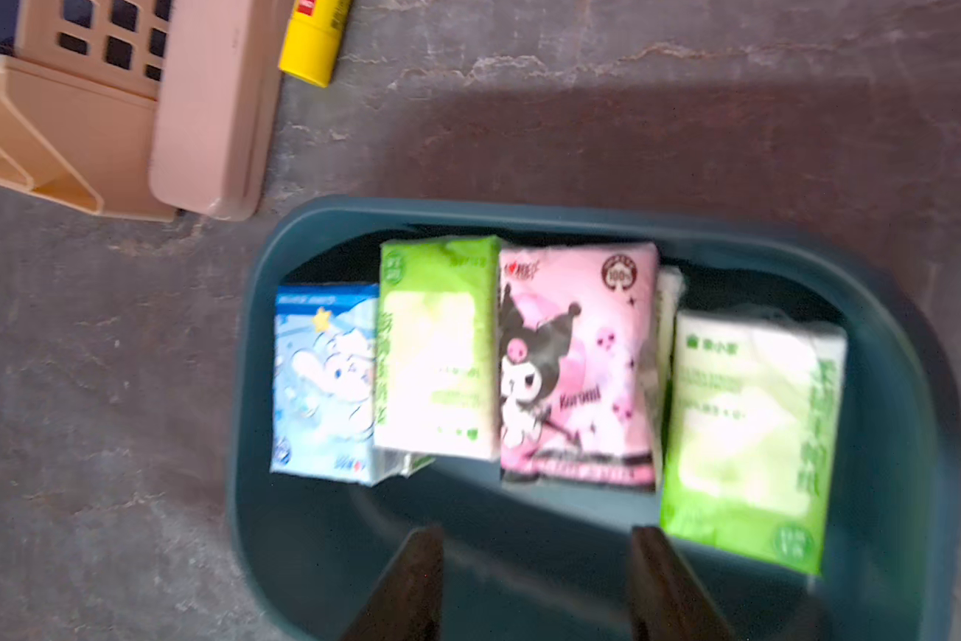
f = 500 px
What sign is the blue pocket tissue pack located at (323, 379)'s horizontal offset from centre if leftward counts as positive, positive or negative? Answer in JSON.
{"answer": "positive"}

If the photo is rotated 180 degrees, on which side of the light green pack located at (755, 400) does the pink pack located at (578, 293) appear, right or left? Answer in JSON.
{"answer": "right"}

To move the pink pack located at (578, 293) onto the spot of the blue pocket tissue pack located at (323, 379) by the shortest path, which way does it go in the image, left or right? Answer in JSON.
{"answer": "left"}

